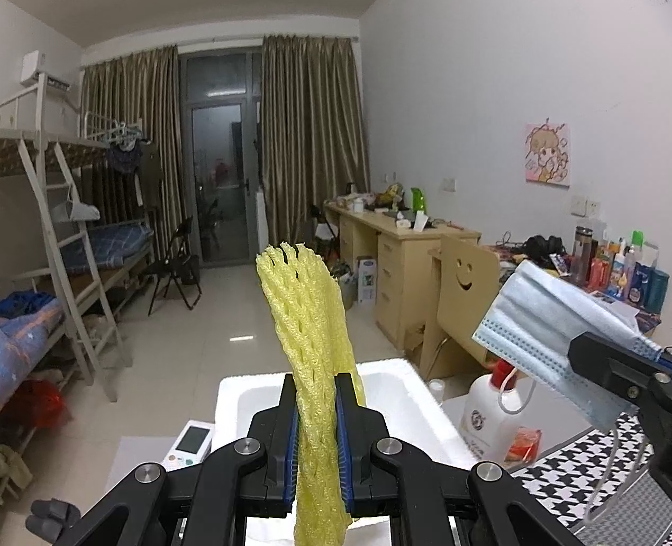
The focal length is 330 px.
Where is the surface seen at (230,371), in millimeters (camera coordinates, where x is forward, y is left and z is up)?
(1777, 617, -574)

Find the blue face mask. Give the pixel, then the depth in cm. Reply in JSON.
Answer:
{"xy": [547, 333], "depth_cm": 12.8}

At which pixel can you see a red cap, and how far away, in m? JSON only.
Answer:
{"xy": [502, 374], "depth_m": 0.269}

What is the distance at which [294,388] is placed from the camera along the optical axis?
0.102 metres

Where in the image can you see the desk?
(595, 465)

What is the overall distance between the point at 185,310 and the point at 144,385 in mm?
1062

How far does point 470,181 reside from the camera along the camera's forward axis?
6.376 feet

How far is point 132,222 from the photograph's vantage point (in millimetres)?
3029

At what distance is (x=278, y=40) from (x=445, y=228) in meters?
2.933

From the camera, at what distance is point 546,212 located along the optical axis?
1.359 metres

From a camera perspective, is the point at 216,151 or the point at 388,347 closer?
the point at 388,347

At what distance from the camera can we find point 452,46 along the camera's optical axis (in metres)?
1.795

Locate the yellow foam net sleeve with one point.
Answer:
[309, 354]

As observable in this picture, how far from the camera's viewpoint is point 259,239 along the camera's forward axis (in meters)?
3.773

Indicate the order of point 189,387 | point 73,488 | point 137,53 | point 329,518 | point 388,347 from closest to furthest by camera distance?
point 329,518 < point 73,488 < point 189,387 < point 388,347 < point 137,53

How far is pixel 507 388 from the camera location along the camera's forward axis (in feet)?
0.878

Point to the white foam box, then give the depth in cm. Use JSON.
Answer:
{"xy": [399, 402], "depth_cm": 26.7}

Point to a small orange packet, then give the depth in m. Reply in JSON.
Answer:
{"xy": [523, 444], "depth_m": 0.333}

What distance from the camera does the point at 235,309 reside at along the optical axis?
262.2cm

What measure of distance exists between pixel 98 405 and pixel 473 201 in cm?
257.7

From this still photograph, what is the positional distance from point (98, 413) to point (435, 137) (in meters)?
2.871

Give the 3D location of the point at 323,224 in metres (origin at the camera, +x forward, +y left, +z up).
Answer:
(3.156, 0.118, 0.472)
